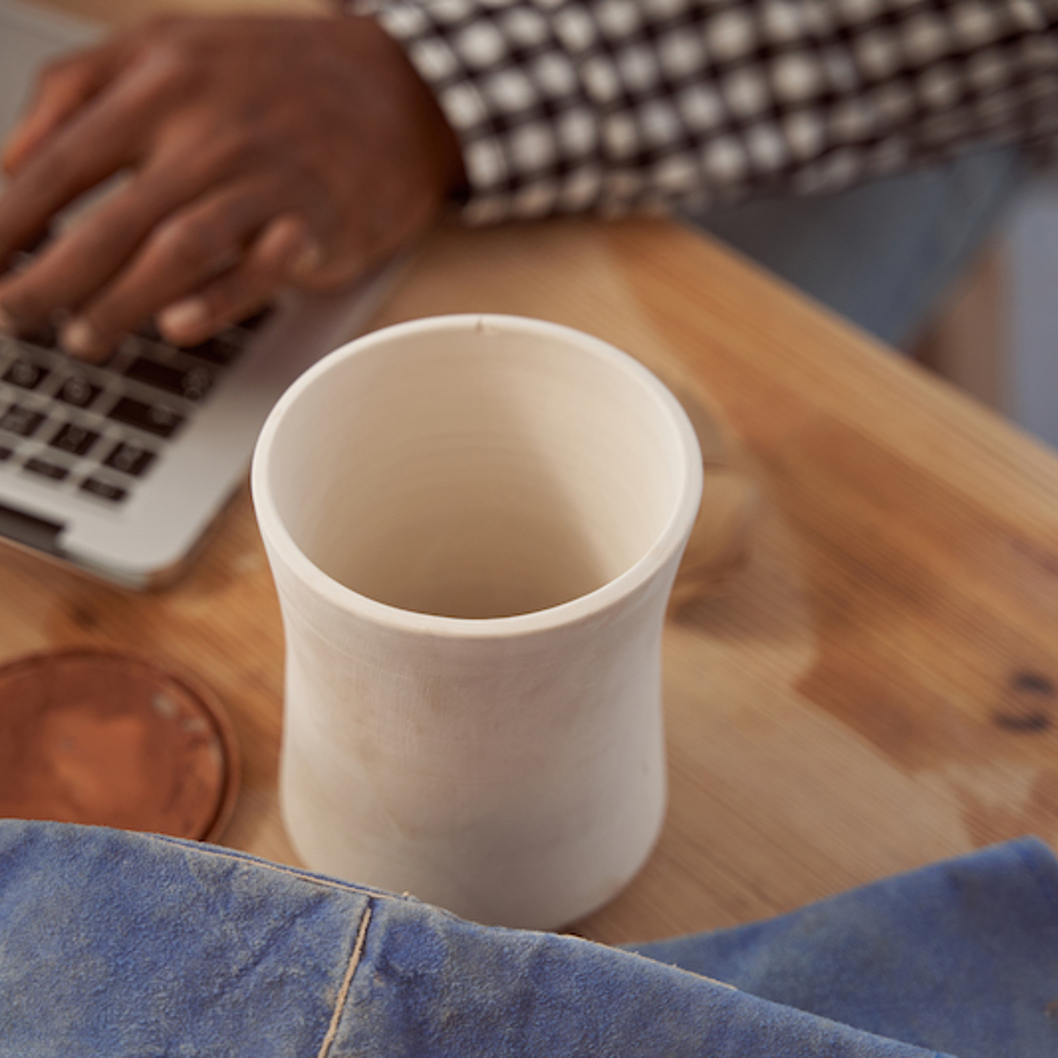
[request] The length of the mug rim is what? Roughly is fine.
[reply] around 8 centimeters
[request] The mug rim near (509, 622) from the copper colored disc near (78, 749), distance? Roughly is fine.
[reply] It's about 15 centimeters.
[request] Which is further into the scene, the mug rim or the copper colored disc?
[reply] the copper colored disc
